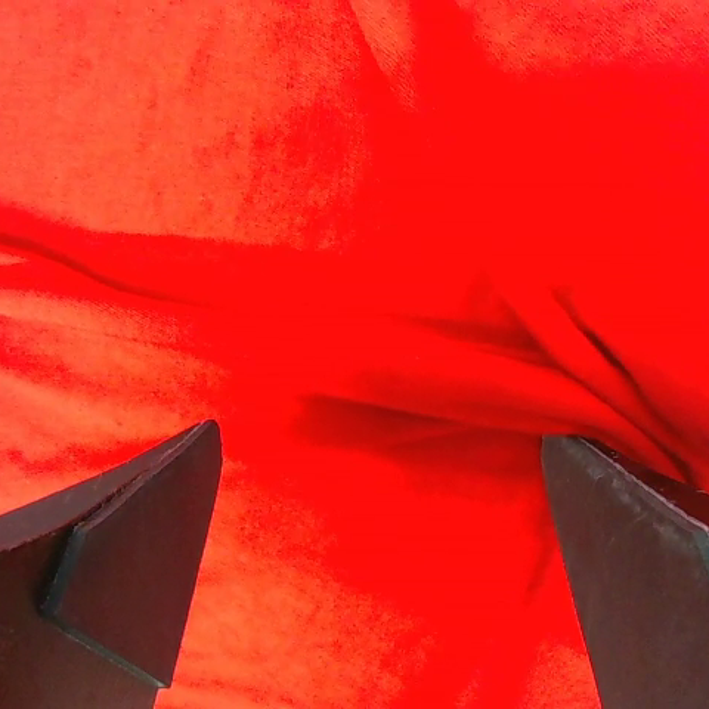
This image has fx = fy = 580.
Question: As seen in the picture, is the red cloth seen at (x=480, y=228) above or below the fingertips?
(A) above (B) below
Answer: A

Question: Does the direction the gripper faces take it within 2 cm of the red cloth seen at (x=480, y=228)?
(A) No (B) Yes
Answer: A

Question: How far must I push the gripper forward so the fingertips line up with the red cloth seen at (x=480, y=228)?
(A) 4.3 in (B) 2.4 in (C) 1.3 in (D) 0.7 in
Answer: C

